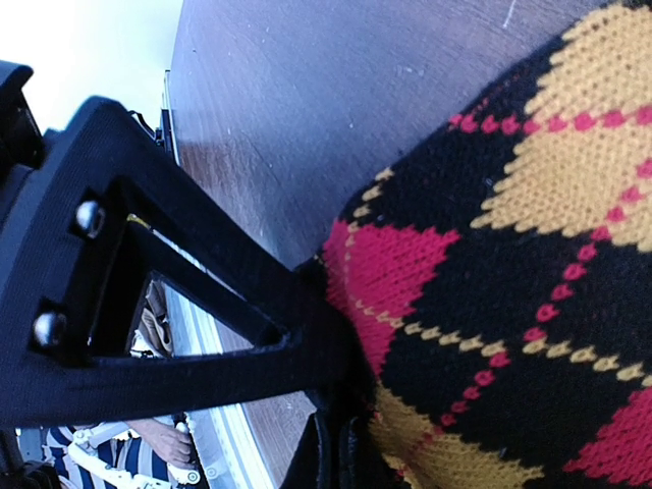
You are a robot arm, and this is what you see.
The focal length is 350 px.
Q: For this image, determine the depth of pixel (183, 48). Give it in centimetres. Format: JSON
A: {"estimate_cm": 32.9}
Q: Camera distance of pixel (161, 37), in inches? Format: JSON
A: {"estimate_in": 17.6}
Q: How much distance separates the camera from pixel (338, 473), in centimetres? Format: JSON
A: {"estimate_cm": 6.5}
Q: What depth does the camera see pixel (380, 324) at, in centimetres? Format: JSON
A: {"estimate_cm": 6.1}
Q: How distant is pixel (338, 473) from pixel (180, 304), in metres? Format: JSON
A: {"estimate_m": 0.366}
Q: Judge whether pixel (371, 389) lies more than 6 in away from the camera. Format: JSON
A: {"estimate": false}
